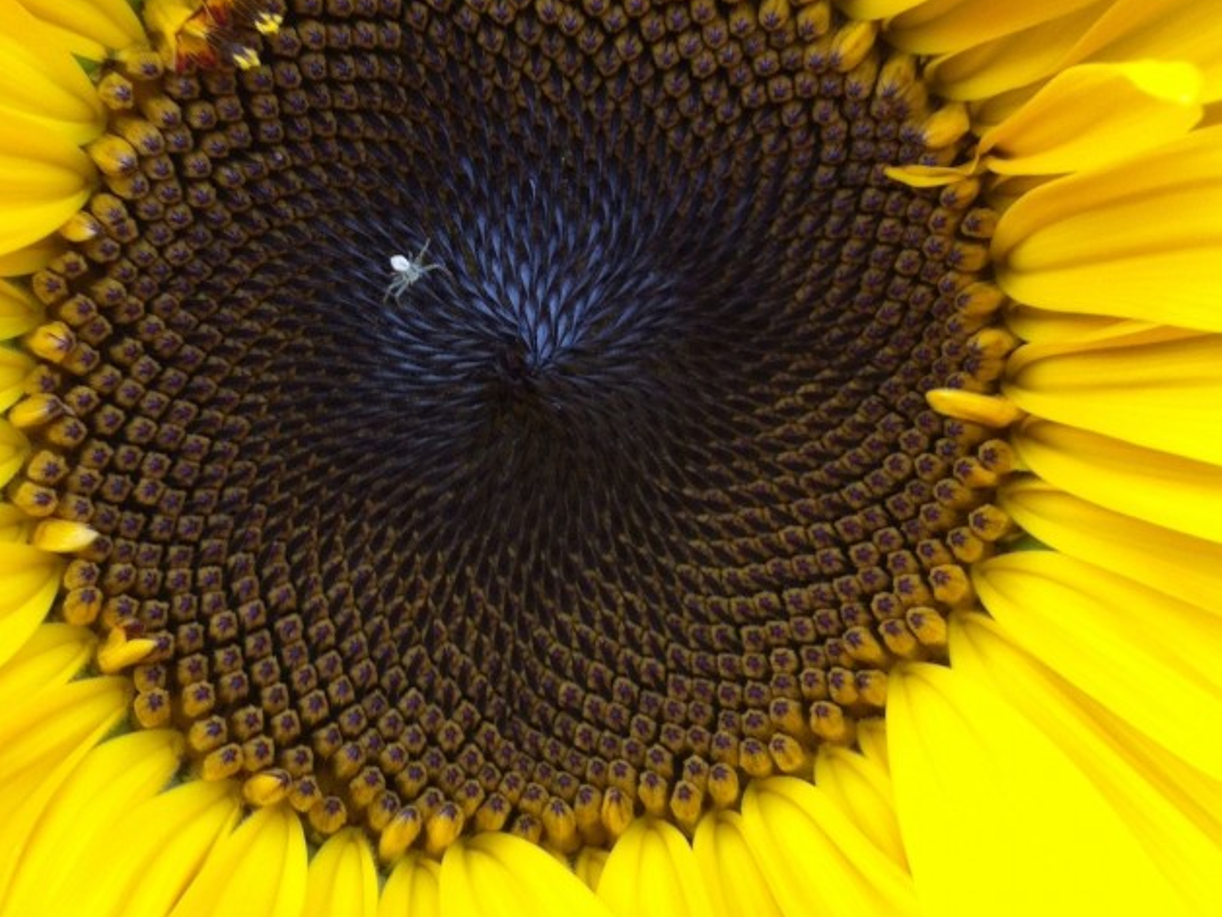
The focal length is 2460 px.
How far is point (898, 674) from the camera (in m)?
0.294
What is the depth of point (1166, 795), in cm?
26.8
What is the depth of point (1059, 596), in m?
0.280
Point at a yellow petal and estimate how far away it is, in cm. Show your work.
Pixel: (1094, 119)
Edge pixels: (981, 152), (1201, 84)
Size in pixels = sqrt((1201 - 981)**2 + (152 - 84)**2) = 230 px
Physical size ~ 2.3 cm
Depth = focal length * physical size / size in pixels = 2460 * 2.3 / 230 = 24.6 cm
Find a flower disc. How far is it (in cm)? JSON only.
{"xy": [514, 370], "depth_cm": 28.2}
